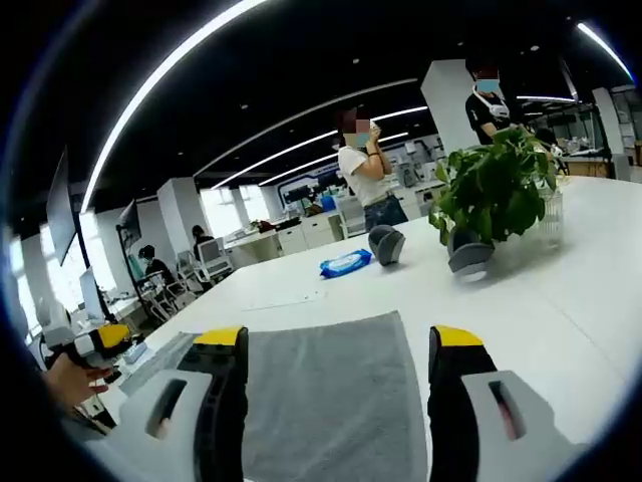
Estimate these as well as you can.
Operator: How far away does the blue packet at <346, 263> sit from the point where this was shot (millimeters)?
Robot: 697 millimeters.
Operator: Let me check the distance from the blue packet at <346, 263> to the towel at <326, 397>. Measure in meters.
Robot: 0.487 meters.
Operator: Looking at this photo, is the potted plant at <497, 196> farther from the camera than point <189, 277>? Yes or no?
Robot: No.
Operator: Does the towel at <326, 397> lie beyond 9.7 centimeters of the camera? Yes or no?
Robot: Yes.
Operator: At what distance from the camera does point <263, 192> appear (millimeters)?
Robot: 5584 millimeters.
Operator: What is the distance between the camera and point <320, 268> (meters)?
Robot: 0.812 meters.
